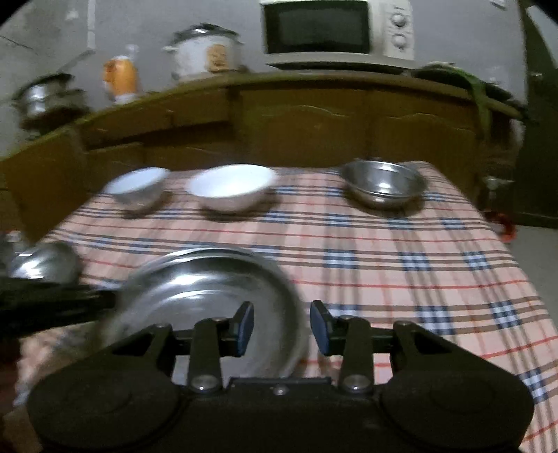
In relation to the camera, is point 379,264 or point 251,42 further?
point 251,42

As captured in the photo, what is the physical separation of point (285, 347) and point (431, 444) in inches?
6.23

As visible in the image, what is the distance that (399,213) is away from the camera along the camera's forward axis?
415 mm

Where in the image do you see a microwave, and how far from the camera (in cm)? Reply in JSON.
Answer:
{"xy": [334, 31], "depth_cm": 56.7}

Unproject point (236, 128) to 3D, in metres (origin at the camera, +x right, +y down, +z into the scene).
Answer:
(-0.133, -0.356, 0.731)

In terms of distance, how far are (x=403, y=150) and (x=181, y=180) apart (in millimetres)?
619

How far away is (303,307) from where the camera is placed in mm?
203

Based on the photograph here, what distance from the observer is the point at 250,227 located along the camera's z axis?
401 mm

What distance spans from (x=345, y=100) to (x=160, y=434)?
758 millimetres

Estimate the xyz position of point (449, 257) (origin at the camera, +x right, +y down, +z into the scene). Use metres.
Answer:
(0.233, 0.018, 0.305)

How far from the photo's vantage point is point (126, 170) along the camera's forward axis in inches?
34.50

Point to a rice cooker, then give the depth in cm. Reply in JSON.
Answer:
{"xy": [206, 52], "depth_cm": 72.6}

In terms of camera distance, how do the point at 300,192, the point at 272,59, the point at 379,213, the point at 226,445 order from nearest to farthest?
the point at 226,445
the point at 379,213
the point at 300,192
the point at 272,59

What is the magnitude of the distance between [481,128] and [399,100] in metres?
0.270

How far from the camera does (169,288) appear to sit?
0.248 m

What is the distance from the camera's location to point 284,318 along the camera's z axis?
0.206 meters

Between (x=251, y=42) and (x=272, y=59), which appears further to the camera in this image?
(x=251, y=42)

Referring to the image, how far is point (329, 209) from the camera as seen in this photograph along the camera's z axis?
0.438m

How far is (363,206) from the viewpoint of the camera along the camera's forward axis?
44.5cm
